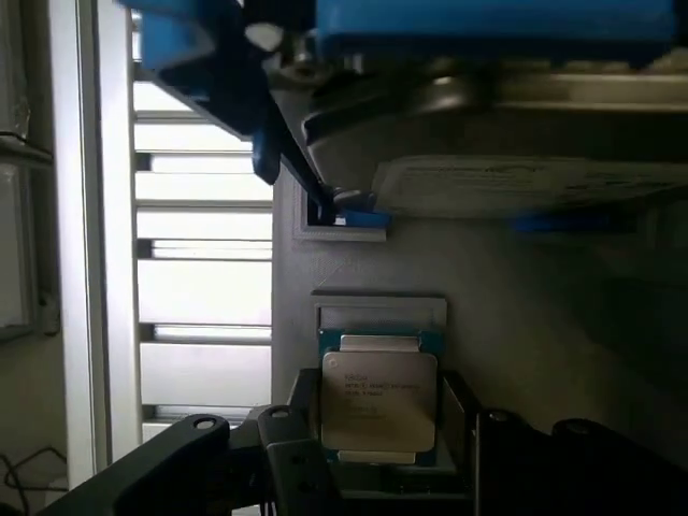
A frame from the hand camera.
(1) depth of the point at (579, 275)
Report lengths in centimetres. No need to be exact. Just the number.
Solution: 18
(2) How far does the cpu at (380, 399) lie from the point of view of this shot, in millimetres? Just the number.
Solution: 138
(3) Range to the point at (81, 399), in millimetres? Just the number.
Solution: 201
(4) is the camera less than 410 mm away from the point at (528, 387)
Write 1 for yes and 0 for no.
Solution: 1
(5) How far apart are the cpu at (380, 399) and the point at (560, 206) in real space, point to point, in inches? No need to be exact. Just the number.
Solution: 3
